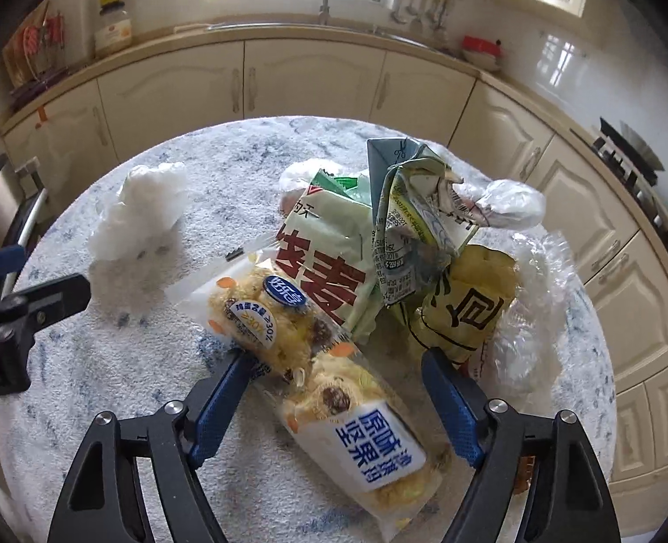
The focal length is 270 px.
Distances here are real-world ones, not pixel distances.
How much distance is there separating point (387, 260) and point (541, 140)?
93.9 cm

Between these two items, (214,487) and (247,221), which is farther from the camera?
(247,221)

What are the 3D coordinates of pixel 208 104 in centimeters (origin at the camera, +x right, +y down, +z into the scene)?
(-35.5, -47.9, 60.8)

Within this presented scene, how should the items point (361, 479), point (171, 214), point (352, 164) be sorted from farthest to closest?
point (352, 164)
point (171, 214)
point (361, 479)

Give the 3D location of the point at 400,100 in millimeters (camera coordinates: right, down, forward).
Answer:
(231, -596, 789)

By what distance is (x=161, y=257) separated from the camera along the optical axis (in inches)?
5.67

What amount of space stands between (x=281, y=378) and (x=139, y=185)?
13.5 centimetres

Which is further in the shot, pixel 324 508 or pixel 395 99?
pixel 395 99

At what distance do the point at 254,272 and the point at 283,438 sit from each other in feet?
0.239

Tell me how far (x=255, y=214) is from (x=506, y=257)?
0.493ft

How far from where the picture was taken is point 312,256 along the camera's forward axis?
0.400ft

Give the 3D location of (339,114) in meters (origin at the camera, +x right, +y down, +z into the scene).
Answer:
(0.019, -0.513, 0.784)

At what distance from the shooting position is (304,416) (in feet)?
0.269

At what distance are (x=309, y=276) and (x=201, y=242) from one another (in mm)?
83

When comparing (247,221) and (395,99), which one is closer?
(247,221)

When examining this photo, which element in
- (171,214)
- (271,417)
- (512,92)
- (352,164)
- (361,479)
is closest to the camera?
(361,479)

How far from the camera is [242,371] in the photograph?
9.5 cm

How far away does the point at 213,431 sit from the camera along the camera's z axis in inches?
2.64

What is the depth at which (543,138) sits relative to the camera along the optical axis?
1.969ft

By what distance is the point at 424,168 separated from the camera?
0.284 ft

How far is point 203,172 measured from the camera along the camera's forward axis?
19.8 centimetres

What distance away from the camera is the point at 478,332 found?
0.091 m

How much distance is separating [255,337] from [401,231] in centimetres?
6.3
